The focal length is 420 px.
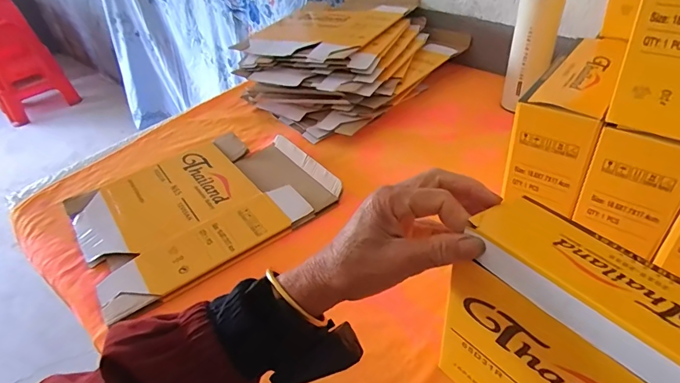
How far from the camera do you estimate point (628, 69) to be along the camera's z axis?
1.164 feet

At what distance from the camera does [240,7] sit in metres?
1.40

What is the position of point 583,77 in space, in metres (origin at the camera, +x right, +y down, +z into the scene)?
(0.263, -0.123, 0.455)

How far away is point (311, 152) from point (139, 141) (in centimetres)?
33.4

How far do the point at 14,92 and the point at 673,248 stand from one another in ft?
9.57

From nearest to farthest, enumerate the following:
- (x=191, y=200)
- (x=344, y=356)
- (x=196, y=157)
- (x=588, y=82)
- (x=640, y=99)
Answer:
(x=344, y=356)
(x=640, y=99)
(x=588, y=82)
(x=191, y=200)
(x=196, y=157)

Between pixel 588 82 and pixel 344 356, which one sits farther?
pixel 588 82

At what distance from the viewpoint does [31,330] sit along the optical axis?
1.38 m

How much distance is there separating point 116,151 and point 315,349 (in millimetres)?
595

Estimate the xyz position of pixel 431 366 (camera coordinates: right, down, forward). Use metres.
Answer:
(0.089, 0.171, 0.411)

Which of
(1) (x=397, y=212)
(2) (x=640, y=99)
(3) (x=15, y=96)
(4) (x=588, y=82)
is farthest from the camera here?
(3) (x=15, y=96)

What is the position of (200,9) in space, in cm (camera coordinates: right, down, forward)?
(-53.3, -69.4, 160.6)

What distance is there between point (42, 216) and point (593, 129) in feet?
2.40

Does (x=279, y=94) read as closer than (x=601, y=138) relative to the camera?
No

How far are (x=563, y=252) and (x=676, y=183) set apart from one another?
19.6 centimetres

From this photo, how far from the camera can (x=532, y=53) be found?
669 millimetres

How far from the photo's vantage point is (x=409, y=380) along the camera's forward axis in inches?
15.97

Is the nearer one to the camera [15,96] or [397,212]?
[397,212]

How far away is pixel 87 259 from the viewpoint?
55.5 centimetres

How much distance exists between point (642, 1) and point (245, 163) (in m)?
0.55

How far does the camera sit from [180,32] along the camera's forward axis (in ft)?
6.02

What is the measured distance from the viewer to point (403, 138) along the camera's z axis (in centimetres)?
67.7

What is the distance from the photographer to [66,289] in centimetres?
53.0
